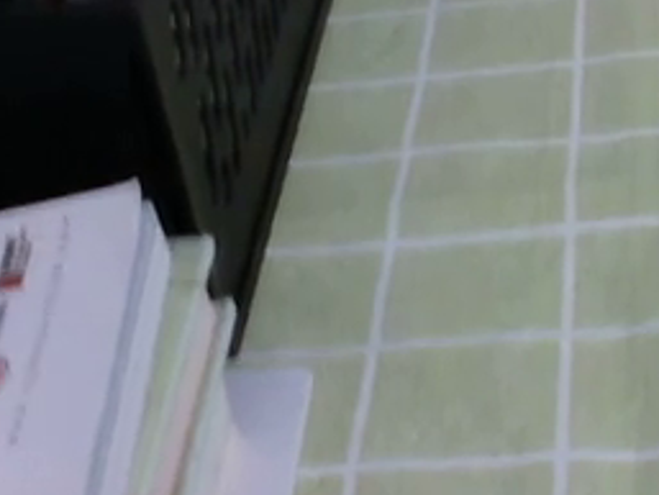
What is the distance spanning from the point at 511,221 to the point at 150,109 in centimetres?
12.0

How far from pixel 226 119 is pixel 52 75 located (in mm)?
70

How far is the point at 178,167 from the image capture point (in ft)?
1.189

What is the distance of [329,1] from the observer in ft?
1.752

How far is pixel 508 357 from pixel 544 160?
81 millimetres

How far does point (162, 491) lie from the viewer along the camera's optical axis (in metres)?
0.316

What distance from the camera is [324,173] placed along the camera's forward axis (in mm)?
460

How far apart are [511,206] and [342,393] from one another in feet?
0.265

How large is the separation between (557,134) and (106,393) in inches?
8.02

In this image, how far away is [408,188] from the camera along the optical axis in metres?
0.447

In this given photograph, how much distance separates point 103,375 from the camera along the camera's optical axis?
0.295 metres

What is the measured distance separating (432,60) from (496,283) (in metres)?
0.113

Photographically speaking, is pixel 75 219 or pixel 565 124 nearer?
pixel 75 219

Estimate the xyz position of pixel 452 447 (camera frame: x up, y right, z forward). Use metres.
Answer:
(-0.048, 0.029, 0.367)

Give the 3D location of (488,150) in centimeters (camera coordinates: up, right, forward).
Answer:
(2.9, 4.7, 45.4)

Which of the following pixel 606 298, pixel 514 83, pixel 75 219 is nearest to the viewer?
pixel 75 219

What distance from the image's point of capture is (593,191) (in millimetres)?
430

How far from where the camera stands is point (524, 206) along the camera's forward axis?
431mm

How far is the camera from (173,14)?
0.365m

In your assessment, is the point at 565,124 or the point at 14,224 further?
the point at 565,124

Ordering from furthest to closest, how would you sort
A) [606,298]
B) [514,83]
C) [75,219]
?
[514,83] → [606,298] → [75,219]

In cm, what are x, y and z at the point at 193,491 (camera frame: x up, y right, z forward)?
(-5.4, -3.0, 34.0)
